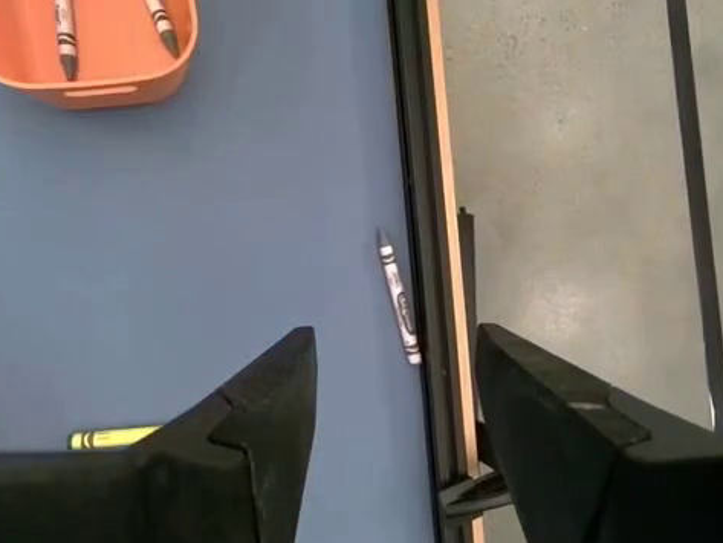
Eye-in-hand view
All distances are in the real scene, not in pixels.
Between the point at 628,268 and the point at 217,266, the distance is 1.37 m.
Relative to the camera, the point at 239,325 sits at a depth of 0.30 m.
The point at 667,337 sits 1.42 m from the camera.
